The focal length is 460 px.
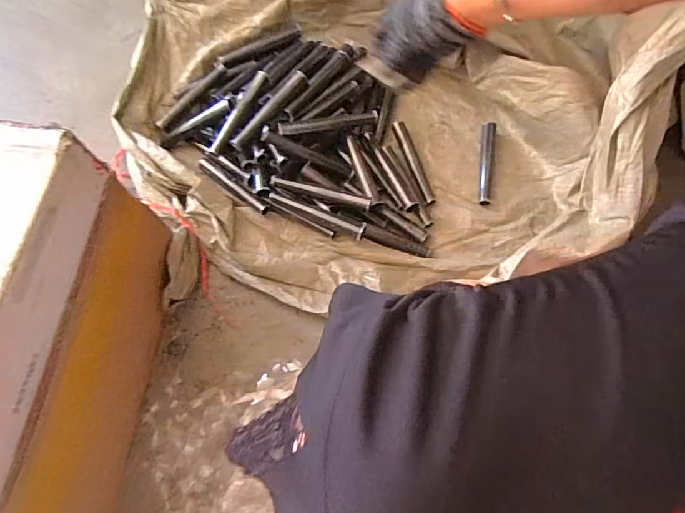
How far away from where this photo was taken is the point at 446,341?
0.20 meters

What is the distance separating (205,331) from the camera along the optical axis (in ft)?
2.15

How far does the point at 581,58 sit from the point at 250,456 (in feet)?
2.79

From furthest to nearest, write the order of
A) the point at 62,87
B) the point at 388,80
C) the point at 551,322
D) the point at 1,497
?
the point at 62,87 → the point at 388,80 → the point at 1,497 → the point at 551,322

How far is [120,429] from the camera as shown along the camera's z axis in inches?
22.48

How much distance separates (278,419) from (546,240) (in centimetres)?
48.0

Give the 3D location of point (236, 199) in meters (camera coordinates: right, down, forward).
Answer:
(-0.163, -0.088, 0.708)

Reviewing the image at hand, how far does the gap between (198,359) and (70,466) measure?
0.19 m

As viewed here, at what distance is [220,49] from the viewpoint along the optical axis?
0.79 meters

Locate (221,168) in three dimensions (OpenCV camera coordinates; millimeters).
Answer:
(-192, -141, 735)

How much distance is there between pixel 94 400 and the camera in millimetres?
541

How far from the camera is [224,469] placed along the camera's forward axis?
543mm

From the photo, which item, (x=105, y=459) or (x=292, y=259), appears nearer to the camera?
(x=105, y=459)

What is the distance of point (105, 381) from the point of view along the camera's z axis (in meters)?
0.55

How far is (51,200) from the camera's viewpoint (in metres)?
0.42

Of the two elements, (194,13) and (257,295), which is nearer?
(257,295)

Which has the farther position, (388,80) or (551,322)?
(388,80)

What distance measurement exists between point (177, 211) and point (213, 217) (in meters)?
0.06

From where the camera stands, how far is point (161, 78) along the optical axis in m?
0.79

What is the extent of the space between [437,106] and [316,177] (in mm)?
262

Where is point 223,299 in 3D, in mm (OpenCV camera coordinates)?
(-175, 63, 676)

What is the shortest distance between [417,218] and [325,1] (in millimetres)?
418

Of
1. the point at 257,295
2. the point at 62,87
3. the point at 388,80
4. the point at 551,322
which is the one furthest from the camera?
the point at 62,87
